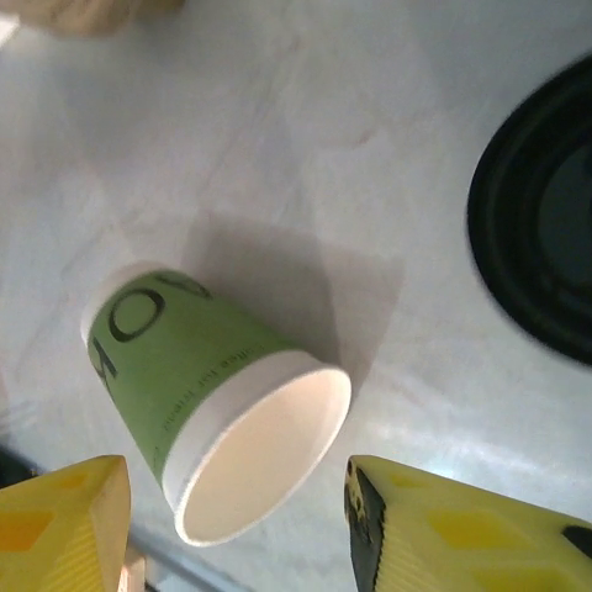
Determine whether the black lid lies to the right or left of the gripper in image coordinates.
right
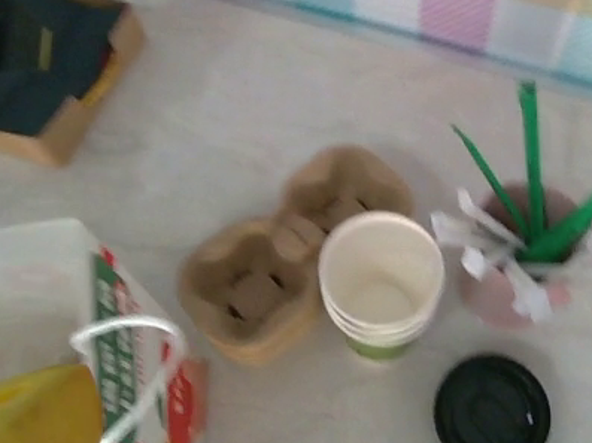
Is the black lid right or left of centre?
right
